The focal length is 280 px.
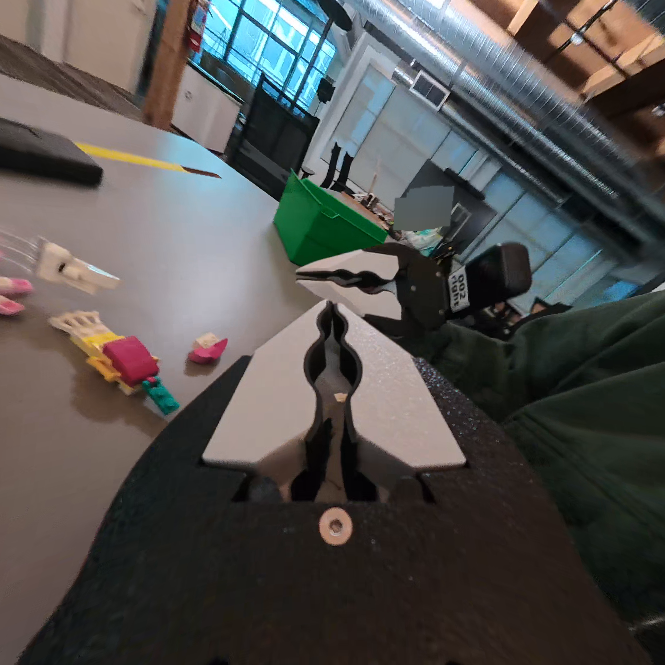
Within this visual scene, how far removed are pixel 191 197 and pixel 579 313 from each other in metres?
0.558

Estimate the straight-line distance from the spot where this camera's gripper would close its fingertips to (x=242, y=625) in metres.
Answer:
0.127

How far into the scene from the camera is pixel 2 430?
11.4 centimetres

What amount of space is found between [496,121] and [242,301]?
19.343 ft

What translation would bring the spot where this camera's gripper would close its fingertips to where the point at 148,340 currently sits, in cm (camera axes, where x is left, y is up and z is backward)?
(12.4, -2.1, -3.4)

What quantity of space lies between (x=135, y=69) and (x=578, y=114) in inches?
227.51

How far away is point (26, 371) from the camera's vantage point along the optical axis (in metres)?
0.135

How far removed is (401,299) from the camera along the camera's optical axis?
0.893 feet

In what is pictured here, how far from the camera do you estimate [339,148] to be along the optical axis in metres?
3.226

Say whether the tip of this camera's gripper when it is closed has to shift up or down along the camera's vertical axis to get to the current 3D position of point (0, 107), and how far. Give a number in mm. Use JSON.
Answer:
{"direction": "up", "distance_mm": 227}

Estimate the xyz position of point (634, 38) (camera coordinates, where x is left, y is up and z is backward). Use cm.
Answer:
(-309.7, 301.9, -286.2)

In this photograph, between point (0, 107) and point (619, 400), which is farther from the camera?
point (0, 107)

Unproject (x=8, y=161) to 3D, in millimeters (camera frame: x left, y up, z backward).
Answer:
(264, 139, -228)

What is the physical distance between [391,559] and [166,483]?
0.047 metres

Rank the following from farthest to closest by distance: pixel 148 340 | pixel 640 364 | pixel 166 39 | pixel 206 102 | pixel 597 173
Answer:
1. pixel 597 173
2. pixel 206 102
3. pixel 166 39
4. pixel 640 364
5. pixel 148 340

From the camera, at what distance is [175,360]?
0.188m

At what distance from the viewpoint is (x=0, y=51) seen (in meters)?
2.295

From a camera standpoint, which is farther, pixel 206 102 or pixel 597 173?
pixel 597 173

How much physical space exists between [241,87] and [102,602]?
20.129 feet

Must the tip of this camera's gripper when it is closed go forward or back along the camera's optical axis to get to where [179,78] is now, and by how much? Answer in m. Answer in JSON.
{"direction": "forward", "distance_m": 2.618}

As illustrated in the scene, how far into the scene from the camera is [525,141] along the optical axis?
4.374 meters

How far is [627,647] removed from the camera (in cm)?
4.1

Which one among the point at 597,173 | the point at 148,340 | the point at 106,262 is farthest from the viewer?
the point at 597,173

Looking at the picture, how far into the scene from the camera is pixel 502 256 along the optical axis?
21.5 cm

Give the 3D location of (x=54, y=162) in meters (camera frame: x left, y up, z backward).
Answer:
(0.249, 0.153, -0.250)

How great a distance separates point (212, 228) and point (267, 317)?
181 mm

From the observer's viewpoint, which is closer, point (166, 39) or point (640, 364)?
point (640, 364)
